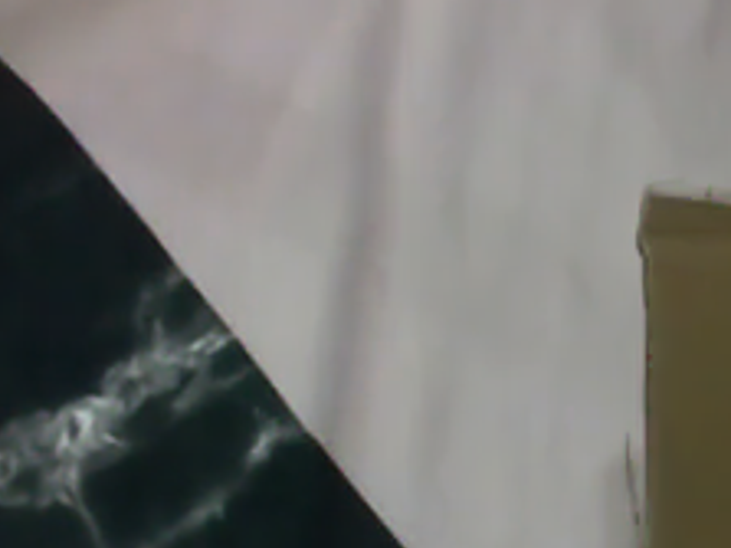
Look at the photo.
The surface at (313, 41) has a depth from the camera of 44.7 centimetres.
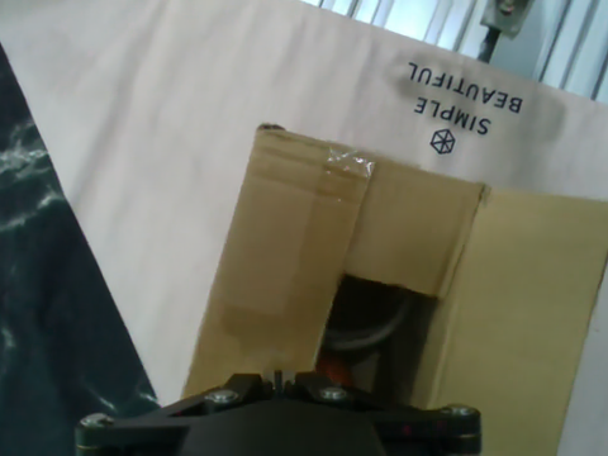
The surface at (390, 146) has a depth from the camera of 40.3 centimetres.
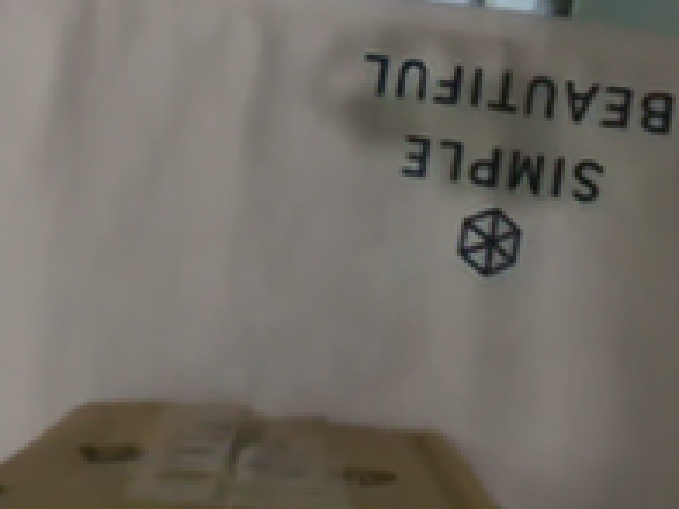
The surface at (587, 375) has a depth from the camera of 43.2 centimetres.
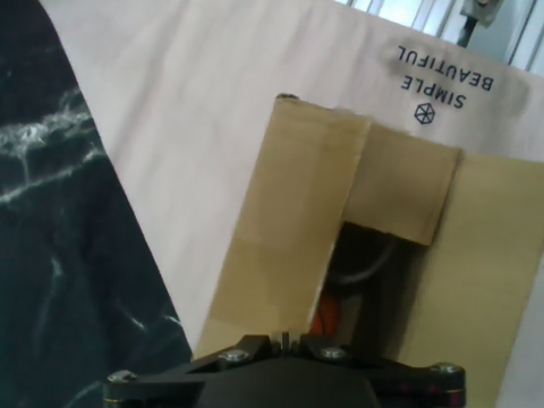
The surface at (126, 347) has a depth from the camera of 42.4 centimetres.
